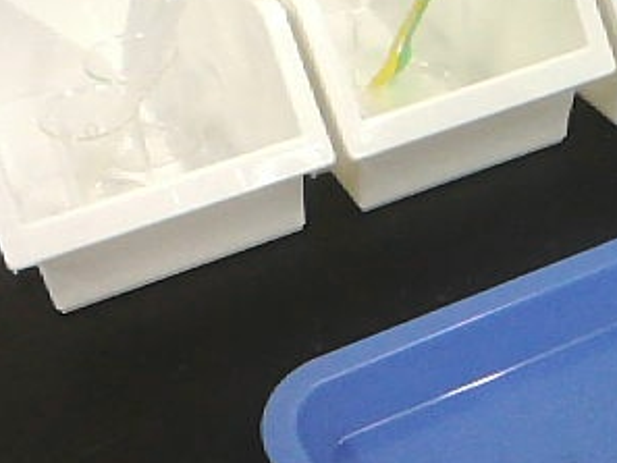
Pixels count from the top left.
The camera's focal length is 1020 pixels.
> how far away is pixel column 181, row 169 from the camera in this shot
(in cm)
57.6cm.
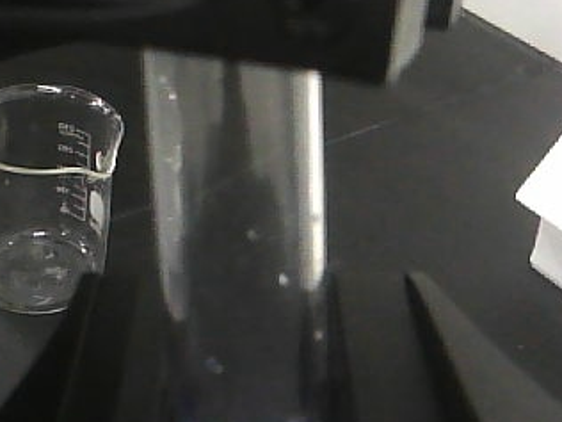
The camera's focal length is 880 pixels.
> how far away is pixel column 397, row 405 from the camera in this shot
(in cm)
8.8cm.
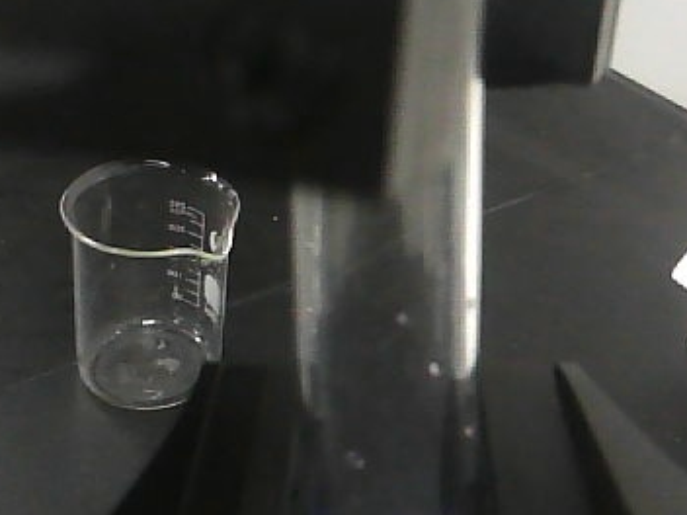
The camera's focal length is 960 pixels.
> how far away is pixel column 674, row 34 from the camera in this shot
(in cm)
78.1cm.
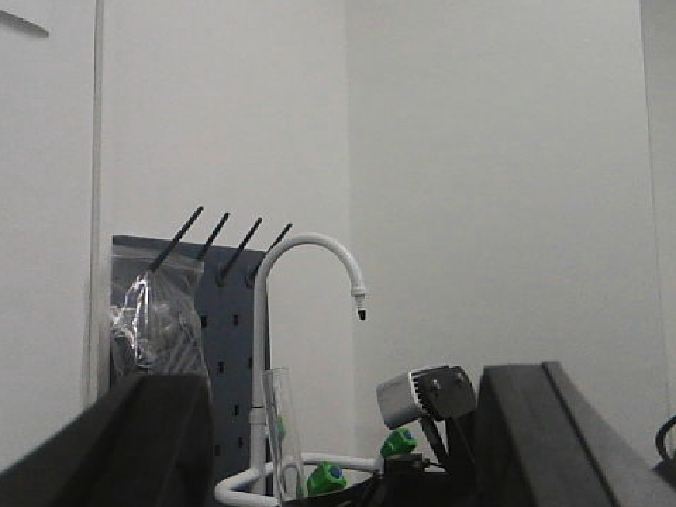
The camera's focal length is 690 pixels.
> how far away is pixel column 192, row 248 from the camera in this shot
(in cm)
114.7cm.
